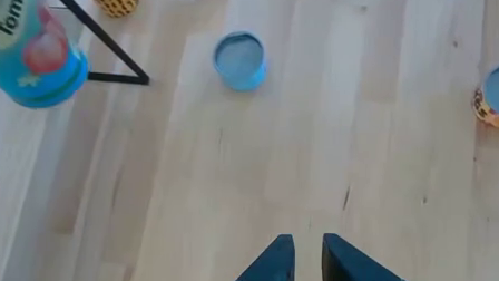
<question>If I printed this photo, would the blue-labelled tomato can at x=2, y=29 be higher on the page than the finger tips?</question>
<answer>Yes</answer>
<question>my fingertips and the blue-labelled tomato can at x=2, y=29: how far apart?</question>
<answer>About 24.0 centimetres</answer>
